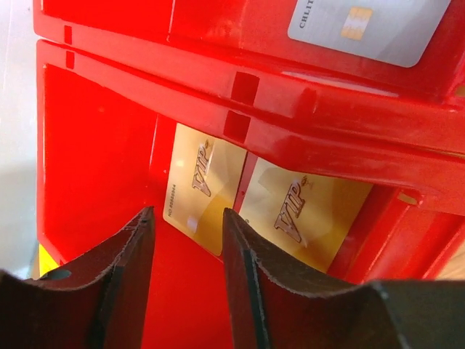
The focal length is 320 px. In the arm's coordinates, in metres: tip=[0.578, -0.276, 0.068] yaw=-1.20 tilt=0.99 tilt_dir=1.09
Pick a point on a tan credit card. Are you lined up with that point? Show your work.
Tan credit card: at (207, 160)
Where the gripper would land if lowered straight down: (236, 199)
Offset right in the picture ≈ -0.021 m
Offset up in the picture ≈ 0.020 m
Picture right, in the arm's axes = (cos(yaw), sin(yaw)) = (cos(-1.20), sin(-1.20)) = (0.362, -0.932)
Picture up, in the arm's axes = (-sin(yaw), cos(yaw)) = (0.932, 0.362)
Move = offset right * picture right + offset up * picture up = -0.021 * (0.362, -0.932) + 0.020 * (0.932, 0.362) = (0.011, 0.027) m
Target = tip + move = (0.578, -0.276) + (0.011, 0.027) = (0.589, -0.249) m
Length of the move = sqrt(0.011^2 + 0.027^2) = 0.029 m
Lined up (within 0.02 m)? 0.029 >= 0.02, so no
